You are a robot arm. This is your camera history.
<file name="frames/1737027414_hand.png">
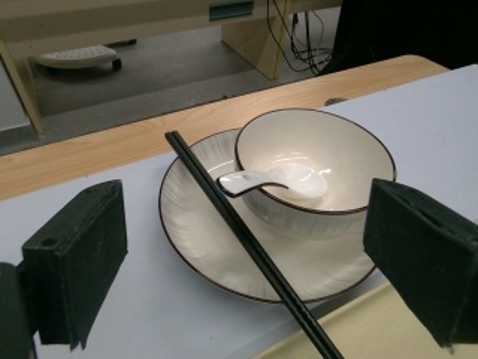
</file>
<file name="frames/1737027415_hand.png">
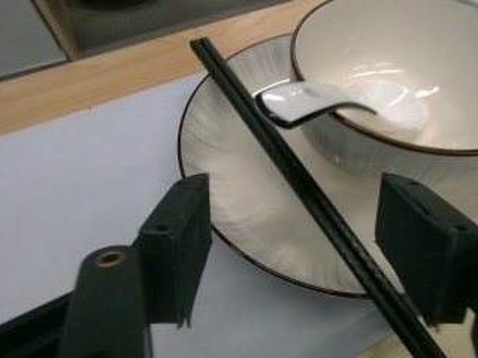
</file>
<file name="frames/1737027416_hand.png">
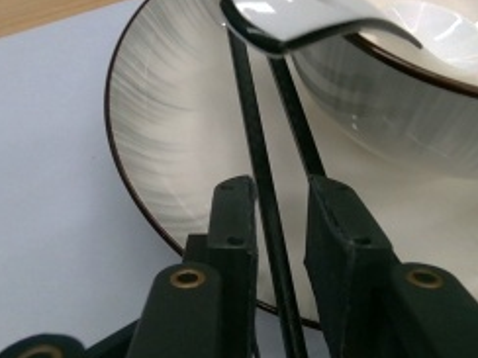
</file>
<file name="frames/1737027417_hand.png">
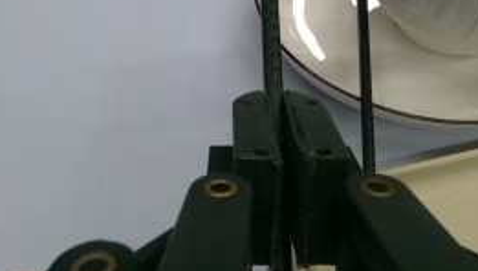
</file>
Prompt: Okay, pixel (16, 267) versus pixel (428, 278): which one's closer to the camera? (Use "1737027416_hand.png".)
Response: pixel (428, 278)

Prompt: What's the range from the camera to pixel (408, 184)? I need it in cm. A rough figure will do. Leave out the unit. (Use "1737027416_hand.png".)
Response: 15

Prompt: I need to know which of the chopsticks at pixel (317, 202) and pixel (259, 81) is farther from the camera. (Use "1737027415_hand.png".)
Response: pixel (259, 81)

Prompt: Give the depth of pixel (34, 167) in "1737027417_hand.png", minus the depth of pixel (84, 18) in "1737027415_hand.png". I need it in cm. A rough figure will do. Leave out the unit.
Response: -126

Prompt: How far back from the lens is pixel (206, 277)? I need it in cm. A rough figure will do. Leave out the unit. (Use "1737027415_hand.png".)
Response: 16

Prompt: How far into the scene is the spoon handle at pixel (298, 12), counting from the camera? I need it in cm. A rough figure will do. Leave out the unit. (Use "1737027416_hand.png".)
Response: 8

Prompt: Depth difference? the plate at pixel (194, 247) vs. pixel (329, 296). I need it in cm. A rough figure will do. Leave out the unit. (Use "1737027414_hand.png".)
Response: 4

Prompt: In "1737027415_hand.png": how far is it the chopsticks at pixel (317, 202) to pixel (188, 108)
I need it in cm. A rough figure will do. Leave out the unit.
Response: 9

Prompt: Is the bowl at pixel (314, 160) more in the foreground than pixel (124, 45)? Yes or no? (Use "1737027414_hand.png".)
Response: Yes.

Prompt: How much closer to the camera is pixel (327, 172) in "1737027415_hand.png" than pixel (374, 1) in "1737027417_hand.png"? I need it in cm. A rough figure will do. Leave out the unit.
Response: 6

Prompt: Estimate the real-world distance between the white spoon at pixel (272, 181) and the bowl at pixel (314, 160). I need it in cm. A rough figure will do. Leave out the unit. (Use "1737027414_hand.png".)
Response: 8

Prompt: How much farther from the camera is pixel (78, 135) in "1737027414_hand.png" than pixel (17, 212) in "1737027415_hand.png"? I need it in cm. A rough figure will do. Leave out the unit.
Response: 110

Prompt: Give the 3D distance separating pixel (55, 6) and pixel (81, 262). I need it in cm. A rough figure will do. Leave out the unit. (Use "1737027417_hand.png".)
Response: 24

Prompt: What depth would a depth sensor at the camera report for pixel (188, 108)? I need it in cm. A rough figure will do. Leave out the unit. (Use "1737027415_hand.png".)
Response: 19

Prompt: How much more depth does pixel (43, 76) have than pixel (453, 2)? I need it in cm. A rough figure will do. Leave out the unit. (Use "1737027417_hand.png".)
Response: 6

